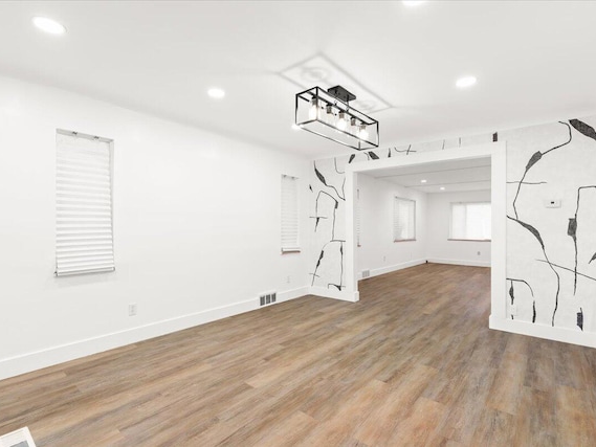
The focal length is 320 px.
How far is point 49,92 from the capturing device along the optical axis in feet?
9.43

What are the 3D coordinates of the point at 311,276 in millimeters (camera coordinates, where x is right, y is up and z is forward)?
(253, -1013, 6008)

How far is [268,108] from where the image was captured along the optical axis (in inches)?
135

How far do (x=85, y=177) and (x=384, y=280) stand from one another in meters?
6.35

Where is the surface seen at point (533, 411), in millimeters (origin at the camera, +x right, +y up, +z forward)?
(1663, -1333, 2288)

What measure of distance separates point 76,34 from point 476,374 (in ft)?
13.4

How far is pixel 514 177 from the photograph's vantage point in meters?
4.01

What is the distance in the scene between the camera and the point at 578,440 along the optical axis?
1.99m

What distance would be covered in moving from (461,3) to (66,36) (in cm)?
251

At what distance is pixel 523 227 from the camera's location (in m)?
3.95

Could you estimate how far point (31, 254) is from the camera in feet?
9.06

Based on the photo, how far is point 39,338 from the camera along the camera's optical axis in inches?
110

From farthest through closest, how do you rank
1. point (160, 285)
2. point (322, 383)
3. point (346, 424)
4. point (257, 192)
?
point (257, 192) > point (160, 285) > point (322, 383) > point (346, 424)

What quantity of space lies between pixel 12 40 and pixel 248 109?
6.44ft

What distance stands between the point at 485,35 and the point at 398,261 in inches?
301

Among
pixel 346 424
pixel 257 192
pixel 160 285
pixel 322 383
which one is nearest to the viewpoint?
pixel 346 424

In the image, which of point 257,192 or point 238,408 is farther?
point 257,192

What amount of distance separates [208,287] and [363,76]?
10.4 ft

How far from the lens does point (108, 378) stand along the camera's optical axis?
2.66 metres

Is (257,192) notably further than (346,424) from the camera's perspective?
Yes

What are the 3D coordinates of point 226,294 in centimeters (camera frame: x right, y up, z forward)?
(-103, -102, 450)

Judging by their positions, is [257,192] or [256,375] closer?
[256,375]

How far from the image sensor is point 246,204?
484cm
